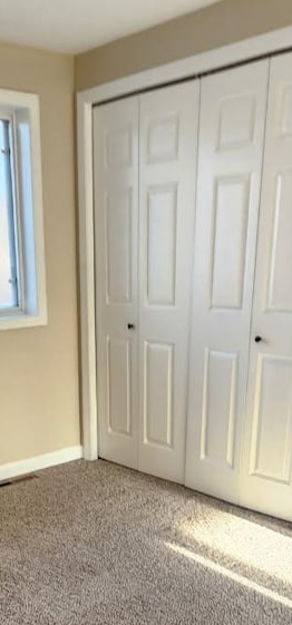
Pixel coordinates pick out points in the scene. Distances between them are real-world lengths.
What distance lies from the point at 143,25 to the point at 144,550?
2566 millimetres

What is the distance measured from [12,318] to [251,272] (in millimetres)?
1401

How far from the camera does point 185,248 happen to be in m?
3.57

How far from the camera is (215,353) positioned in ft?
11.3

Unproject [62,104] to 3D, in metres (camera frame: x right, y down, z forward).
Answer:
(-0.49, -1.12, 4.03)

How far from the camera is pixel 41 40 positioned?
12.4 feet

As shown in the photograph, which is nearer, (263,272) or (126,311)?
(263,272)

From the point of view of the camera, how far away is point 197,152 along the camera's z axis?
3482mm

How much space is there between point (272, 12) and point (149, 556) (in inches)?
93.6

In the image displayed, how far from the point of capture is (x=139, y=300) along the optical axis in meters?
3.82

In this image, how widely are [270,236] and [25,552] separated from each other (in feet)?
6.04

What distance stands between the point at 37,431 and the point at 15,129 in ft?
5.68

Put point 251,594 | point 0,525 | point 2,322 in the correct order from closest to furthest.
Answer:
point 251,594 → point 0,525 → point 2,322

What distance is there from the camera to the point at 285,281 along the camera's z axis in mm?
3151

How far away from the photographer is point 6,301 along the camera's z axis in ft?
13.0

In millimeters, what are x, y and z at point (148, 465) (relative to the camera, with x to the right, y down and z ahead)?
(24, 938, 3850)

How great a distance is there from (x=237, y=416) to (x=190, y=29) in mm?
1836

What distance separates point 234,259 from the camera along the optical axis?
132 inches

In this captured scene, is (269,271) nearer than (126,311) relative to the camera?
Yes

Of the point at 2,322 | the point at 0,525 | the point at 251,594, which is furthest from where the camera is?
the point at 2,322

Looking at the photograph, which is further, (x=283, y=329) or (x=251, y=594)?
(x=283, y=329)

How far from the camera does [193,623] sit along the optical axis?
2.23 meters

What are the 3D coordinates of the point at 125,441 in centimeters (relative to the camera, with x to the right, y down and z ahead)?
(-13, 82, 400)
